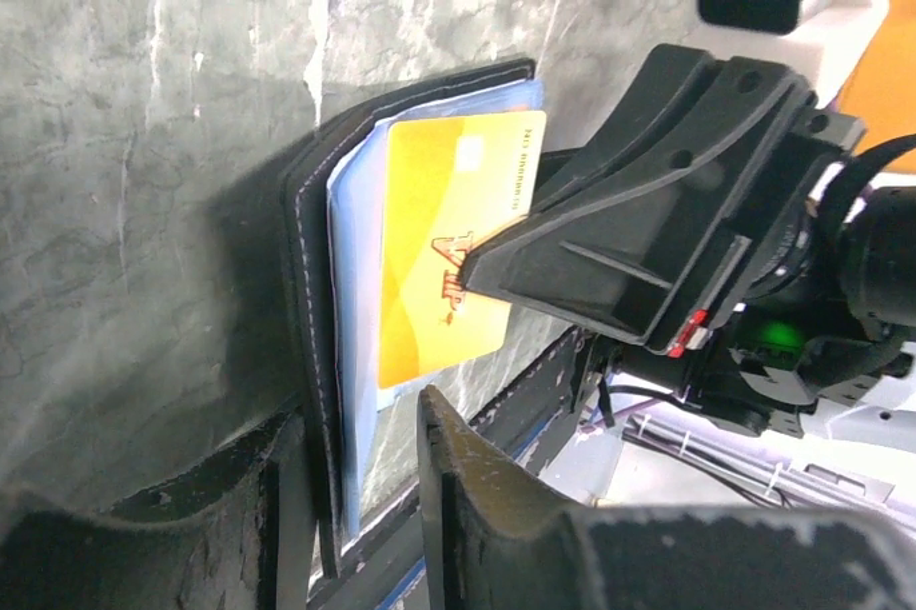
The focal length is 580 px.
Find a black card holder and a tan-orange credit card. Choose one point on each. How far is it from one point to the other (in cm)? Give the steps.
Black card holder: at (342, 134), depth ≈ 12.6 cm
Tan-orange credit card: at (460, 159), depth ≈ 16.4 cm
Gap in the image plane ≈ 3.0 cm
Depth gap = 16.4 - 12.6 = 3.8 cm
Straight-line distance = √(gap in the image plane² + depth gap²) = √(3.0² + 3.8²) = 4.8 cm
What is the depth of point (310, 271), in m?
0.11
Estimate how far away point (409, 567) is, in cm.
27.5
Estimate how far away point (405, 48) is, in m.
0.15
